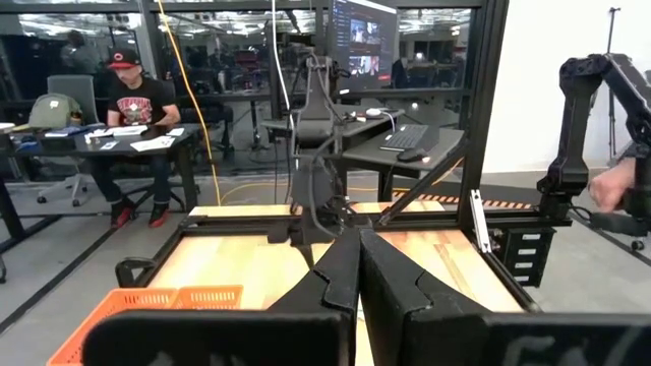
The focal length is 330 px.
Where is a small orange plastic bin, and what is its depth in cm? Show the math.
Location: (216, 298)
Edges: (175, 297), (240, 297)
Apparent size = 240 - 175 = 65 px
Physical size: about 11.3 cm
Depth = focal length * physical size / apparent size = 330 * 11.3 / 65 = 57.4 cm
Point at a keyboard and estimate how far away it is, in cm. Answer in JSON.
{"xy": [401, 141], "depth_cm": 126.8}
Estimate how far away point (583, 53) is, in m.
2.85
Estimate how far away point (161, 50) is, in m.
3.03
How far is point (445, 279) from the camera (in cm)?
66.2
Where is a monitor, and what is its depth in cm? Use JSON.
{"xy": [362, 19], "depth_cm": 129.7}
